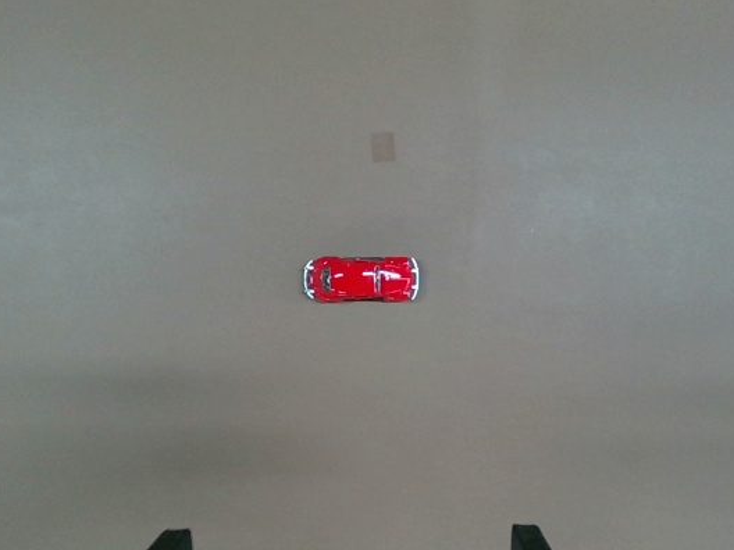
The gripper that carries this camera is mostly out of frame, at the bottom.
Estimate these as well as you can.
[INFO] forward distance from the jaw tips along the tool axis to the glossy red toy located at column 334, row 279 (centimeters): 38.6
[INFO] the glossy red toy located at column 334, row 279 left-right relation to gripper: left
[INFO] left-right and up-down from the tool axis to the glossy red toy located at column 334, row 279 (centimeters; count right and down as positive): [-4.6, -8.3]
